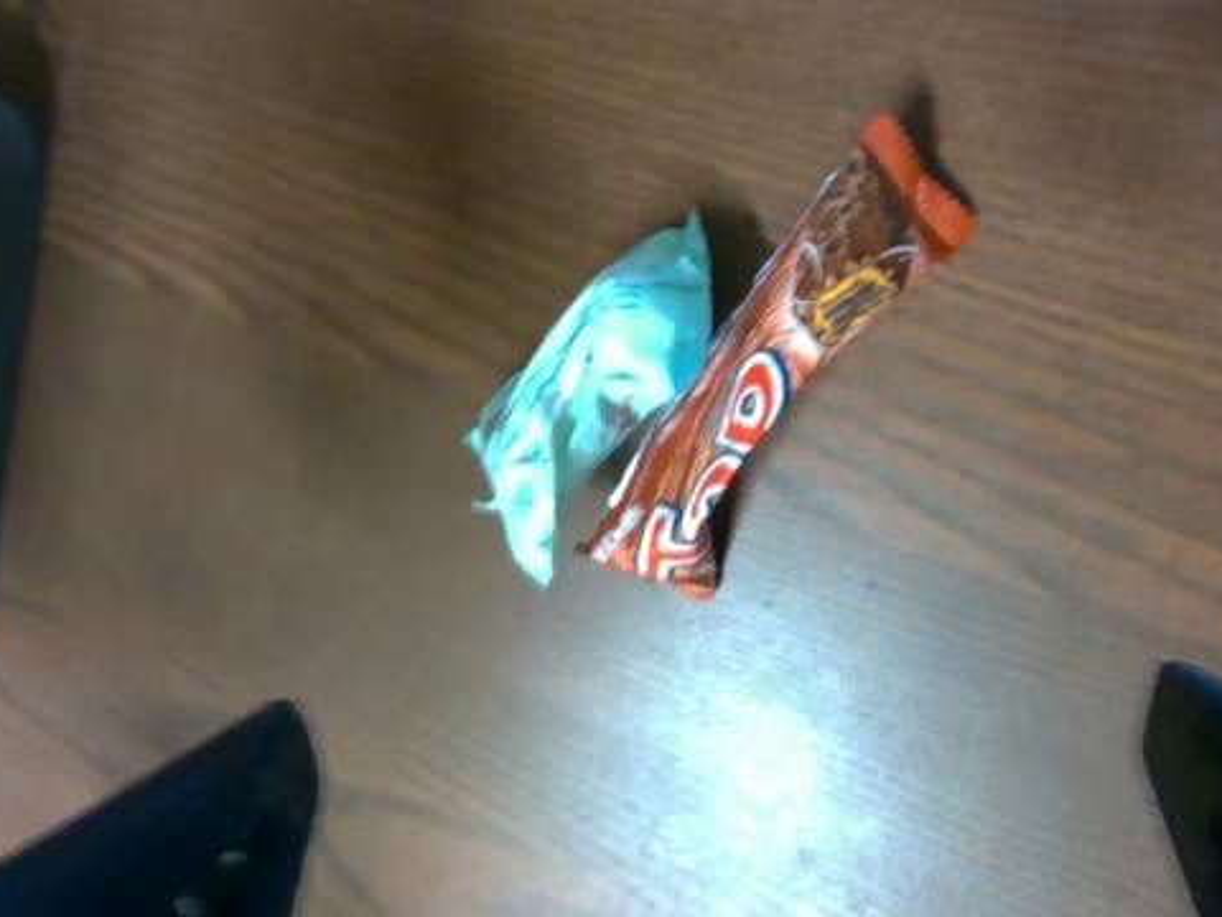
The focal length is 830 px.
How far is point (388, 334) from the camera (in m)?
0.339
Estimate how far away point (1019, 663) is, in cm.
27.6
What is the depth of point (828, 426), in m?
0.286
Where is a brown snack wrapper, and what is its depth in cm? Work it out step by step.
Pixel: (882, 227)
Opposite edges: (636, 571), (924, 171)
Apparent span = √((924 - 636)² + (571 - 171)²) = 493 px
Physical span ≈ 15.8 cm
Distance from the camera = focal length · physical span / apparent span = 830 · 15.8 / 493 = 26.6 cm
